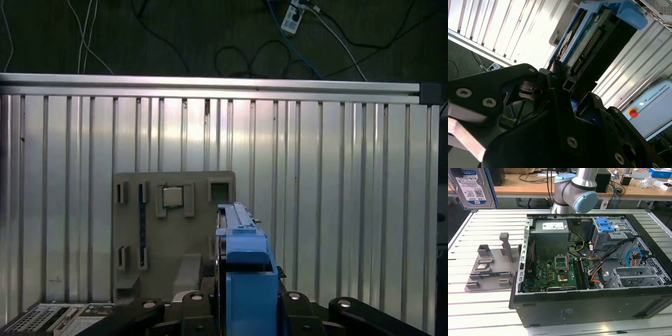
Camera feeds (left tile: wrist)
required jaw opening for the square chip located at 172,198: 3.1 centimetres.
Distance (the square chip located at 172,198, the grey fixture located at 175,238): 7.0 centimetres.
